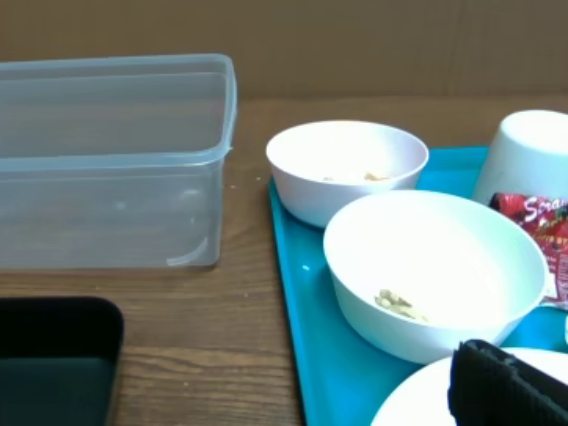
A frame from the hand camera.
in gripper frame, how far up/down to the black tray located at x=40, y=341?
5.6 in down
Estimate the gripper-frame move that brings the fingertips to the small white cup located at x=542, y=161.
8.3 in to the right; 2.3 in down; 8.7 in forward
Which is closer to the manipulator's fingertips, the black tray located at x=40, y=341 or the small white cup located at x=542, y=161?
The black tray
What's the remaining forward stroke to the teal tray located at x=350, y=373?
About 5.3 in
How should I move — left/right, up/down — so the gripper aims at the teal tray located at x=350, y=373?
3.1 in to the right; 5.8 in down
